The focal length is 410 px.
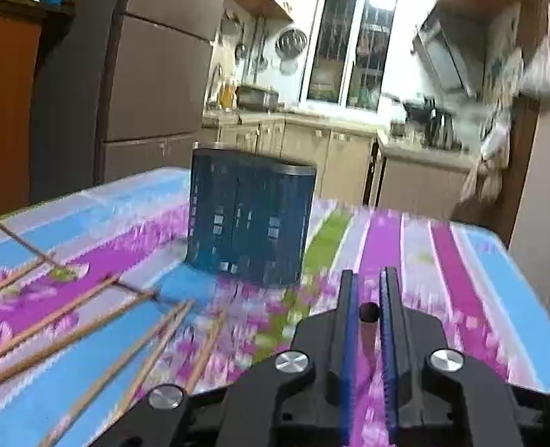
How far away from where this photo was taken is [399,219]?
80.3 centimetres

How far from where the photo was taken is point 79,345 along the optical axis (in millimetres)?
314

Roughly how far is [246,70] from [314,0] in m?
0.926

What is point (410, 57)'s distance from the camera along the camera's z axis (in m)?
3.359

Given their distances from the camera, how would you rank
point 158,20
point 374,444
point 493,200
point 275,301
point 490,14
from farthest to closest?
point 490,14 > point 493,200 > point 158,20 > point 275,301 > point 374,444

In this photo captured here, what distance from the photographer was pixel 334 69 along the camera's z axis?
3581 mm

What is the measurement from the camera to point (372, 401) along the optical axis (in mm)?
295

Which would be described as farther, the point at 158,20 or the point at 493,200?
the point at 493,200

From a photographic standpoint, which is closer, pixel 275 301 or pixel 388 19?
pixel 275 301

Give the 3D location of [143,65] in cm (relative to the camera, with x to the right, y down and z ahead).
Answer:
(-40.7, -44.7, 109.5)

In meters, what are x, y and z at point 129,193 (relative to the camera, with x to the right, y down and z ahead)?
(-0.282, -0.051, 0.745)

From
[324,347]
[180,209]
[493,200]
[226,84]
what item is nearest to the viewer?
[324,347]

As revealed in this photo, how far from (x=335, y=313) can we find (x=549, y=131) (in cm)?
166.3

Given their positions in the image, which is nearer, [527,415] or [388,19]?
[527,415]

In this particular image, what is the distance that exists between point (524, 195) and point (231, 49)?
2.558 m

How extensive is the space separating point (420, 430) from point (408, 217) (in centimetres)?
80.1

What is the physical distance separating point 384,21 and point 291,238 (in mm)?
3614

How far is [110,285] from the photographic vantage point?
0.418 meters

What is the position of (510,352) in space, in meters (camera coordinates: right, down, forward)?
(0.238, 0.143, 0.359)

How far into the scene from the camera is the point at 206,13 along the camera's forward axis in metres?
1.321

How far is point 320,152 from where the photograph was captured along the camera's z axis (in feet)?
10.747

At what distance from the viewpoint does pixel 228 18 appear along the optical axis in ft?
9.382

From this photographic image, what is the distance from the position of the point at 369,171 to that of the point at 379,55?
4.102 ft
